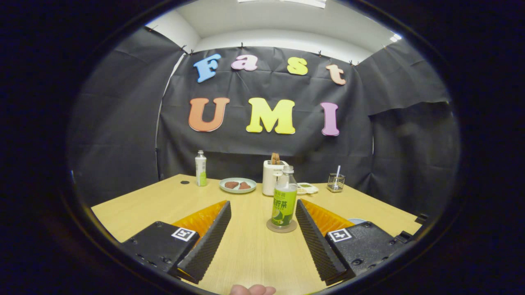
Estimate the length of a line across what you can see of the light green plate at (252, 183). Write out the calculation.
Physical size: about 19.5 cm
Edges: (219, 185), (256, 185)
Size in pixels = 256 - 219 = 37 px
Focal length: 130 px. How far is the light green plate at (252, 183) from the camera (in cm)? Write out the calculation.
Depth = focal length * physical size / size in pixels = 130 * 19.5 / 37 = 68.5 cm
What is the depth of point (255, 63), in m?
0.856
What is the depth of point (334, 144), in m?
0.905
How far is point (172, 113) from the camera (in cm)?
75.4
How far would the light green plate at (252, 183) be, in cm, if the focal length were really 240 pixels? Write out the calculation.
Depth = focal length * physical size / size in pixels = 240 * 19.5 / 37 = 126.5 cm
